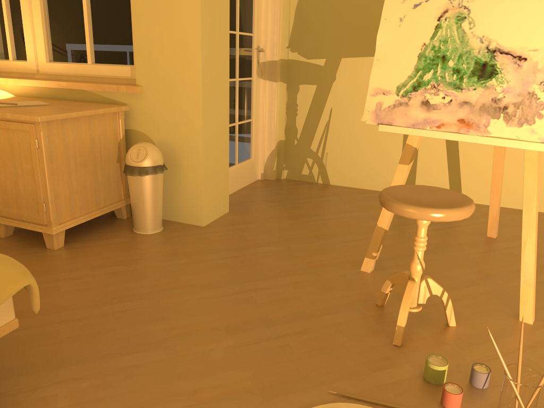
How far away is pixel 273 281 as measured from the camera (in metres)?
2.27

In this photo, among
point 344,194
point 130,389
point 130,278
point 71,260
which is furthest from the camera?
point 344,194

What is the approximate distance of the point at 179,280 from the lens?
7.38ft

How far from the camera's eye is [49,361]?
64.5 inches

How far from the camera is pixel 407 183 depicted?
12.5 feet

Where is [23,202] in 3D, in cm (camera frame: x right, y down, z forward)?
(-134, -1, 254)

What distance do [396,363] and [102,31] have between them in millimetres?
2663

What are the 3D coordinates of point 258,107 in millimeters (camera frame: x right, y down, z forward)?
(-113, -809, 3932)

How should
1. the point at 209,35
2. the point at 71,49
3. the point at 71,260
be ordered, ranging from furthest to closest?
the point at 71,49 → the point at 209,35 → the point at 71,260

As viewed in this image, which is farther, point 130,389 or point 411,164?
point 411,164

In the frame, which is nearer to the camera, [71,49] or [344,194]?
[71,49]

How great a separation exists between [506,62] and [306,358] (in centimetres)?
143

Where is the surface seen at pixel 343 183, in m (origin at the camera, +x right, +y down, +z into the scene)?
(0.61, -0.18, 4.01)

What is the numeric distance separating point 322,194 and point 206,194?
3.75ft

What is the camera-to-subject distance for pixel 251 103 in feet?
12.6

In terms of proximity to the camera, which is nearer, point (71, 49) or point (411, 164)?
point (411, 164)

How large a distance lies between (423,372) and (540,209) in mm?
2399

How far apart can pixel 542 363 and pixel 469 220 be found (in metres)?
1.63

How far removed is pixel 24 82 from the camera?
3.16 m

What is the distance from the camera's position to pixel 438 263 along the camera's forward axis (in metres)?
2.54

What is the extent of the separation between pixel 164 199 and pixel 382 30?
1.65 metres

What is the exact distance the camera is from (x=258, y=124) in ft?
13.1

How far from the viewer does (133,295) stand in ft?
6.90
